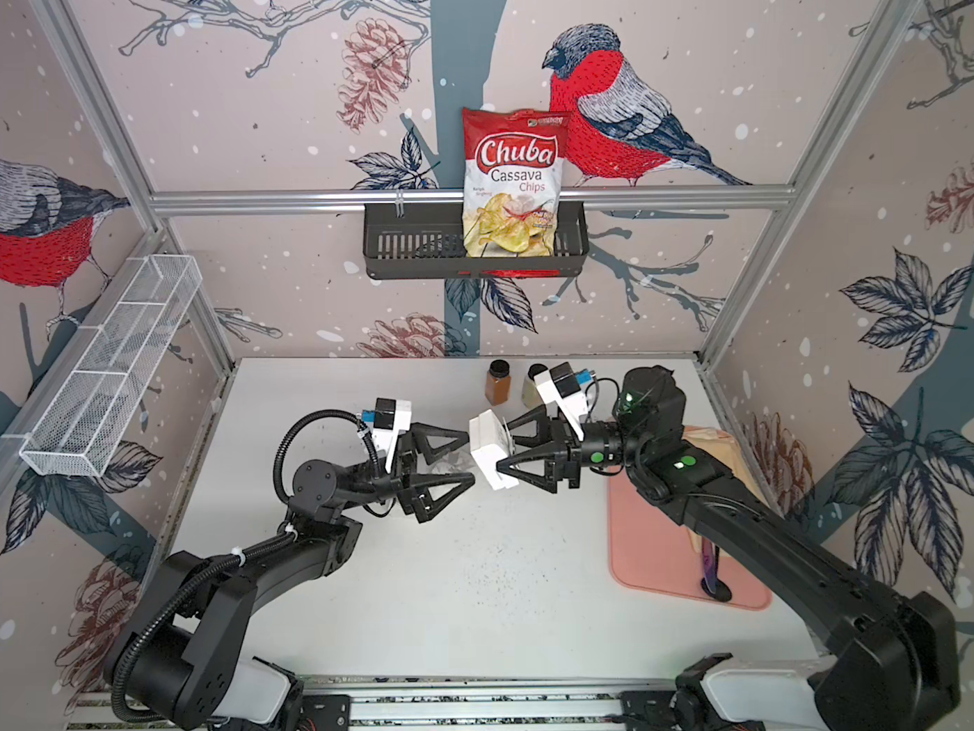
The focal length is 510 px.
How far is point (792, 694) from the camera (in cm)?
50.4
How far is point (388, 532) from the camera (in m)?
0.955
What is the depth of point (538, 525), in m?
0.941
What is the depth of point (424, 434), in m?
0.716
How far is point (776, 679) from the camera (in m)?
0.538
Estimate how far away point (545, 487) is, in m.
0.626
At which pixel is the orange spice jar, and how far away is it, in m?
(499, 374), 1.073 m
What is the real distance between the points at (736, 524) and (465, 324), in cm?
79.5
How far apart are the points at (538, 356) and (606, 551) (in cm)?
51.9
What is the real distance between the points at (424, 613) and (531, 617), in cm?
18.1
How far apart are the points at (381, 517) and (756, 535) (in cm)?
45.1
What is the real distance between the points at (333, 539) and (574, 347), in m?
0.832
